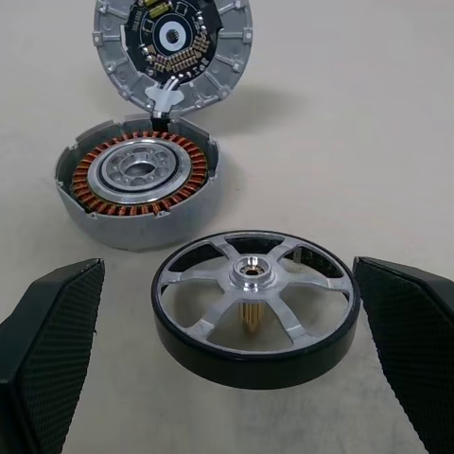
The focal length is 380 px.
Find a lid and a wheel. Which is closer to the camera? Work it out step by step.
Lid: at (174, 56), depth ≈ 22.9 cm
Wheel: at (264, 273), depth ≈ 15.2 cm
Compare the depths: 15.2 < 22.9
Closer to the camera: wheel
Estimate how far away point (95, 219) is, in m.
0.191
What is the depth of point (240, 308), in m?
0.166
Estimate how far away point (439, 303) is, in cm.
7.0
